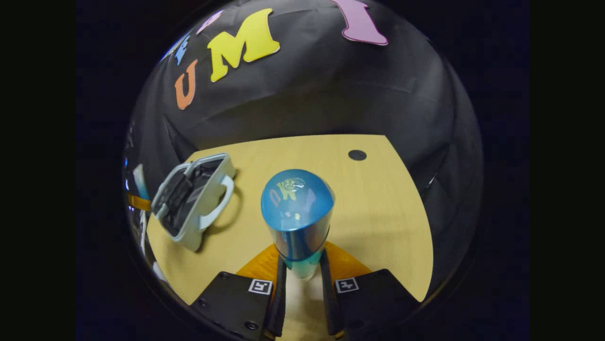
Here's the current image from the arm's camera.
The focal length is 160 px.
(1) Depth to the surface at (194, 241), please.
Solution: Looks like 10.2 inches.
(2) i need the depth for the surface at (310, 226)
Solution: Depth: 2.4 inches.
(3) Which is further into the scene, the surface at (260, 289) or the surface at (392, 112)?
Solution: The surface at (392, 112) is further.
